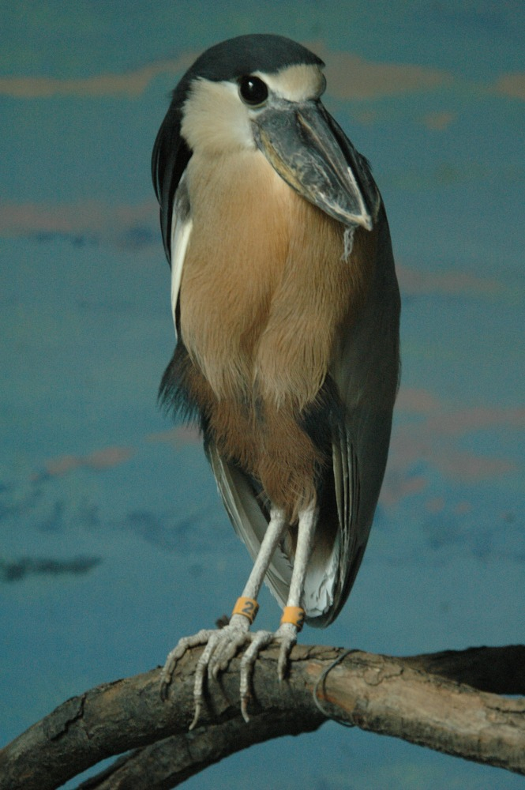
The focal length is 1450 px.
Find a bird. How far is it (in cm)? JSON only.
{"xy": [275, 332], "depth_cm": 94.6}
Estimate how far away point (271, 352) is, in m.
0.948
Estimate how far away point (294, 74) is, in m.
0.925
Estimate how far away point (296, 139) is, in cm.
91.8
